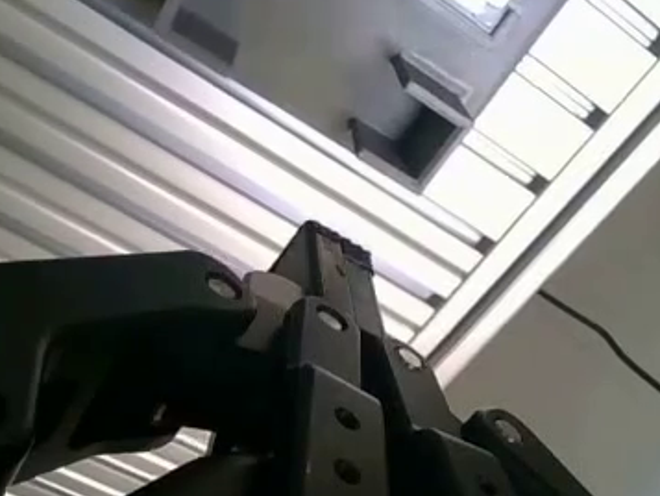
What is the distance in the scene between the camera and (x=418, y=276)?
0.39 metres

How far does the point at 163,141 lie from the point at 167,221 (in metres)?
0.04

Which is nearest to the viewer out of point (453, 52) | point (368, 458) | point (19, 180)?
point (368, 458)

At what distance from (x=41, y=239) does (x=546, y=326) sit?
1.22 meters

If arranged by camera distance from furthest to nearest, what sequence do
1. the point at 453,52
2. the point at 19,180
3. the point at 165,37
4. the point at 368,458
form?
the point at 19,180 > the point at 453,52 > the point at 165,37 > the point at 368,458

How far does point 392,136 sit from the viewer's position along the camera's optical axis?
1.114 feet

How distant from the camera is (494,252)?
0.38 metres

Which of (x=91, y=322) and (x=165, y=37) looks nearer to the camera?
(x=91, y=322)

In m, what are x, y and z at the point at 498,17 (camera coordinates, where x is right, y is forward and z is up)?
(0.069, 0.308, 0.094)

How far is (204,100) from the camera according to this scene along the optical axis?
334 millimetres

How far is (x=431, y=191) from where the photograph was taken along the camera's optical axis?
1.180 feet

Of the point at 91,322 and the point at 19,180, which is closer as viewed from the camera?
the point at 91,322

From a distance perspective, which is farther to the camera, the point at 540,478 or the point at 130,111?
the point at 130,111

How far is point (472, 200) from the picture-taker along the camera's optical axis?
36.3 centimetres

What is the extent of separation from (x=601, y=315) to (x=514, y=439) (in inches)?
55.28

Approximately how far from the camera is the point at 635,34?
33.1 centimetres

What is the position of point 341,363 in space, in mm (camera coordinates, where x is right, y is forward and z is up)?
(2, 106, -17)

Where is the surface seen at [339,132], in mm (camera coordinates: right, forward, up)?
(4, 338, 52)

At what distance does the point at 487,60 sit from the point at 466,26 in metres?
0.02

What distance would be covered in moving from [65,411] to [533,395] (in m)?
1.52

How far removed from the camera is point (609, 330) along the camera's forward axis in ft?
4.73

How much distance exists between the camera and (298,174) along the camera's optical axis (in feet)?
1.16

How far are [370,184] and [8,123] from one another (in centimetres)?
17.1
